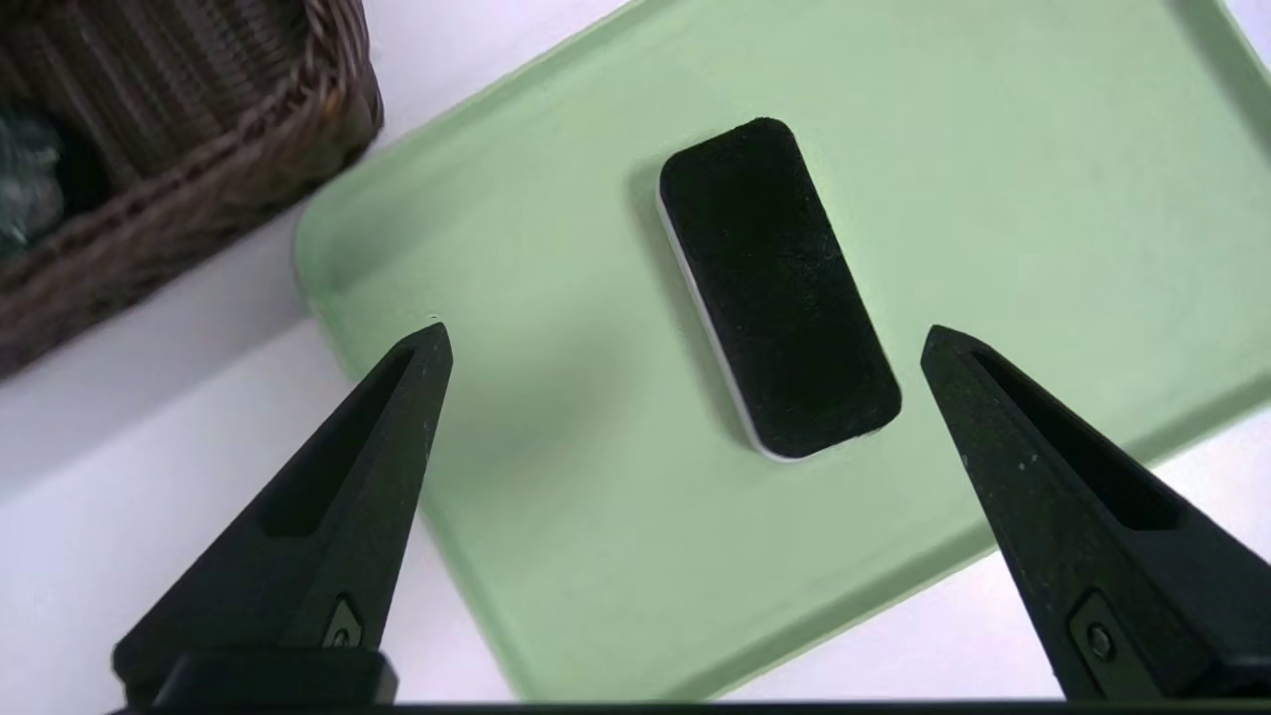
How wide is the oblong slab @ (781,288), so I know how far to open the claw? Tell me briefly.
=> 5.7 cm
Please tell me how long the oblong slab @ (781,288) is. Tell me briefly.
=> Maybe 12.4 cm.
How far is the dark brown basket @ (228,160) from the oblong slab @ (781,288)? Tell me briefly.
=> It comes to 18.4 cm.
